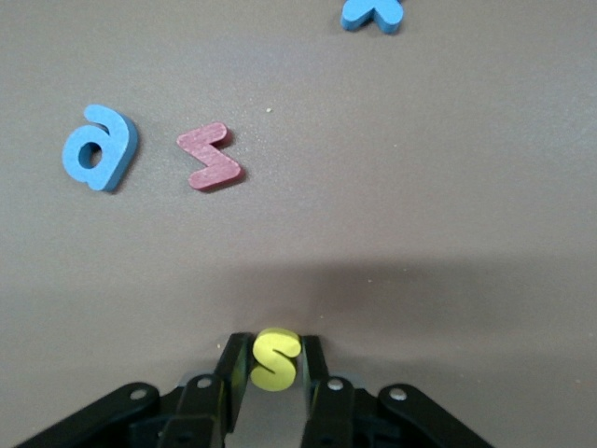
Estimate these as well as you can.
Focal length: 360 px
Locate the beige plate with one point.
not in view

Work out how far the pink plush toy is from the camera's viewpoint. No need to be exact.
not in the image

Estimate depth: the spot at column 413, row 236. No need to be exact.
0.16 m

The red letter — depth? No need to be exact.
0.15 m

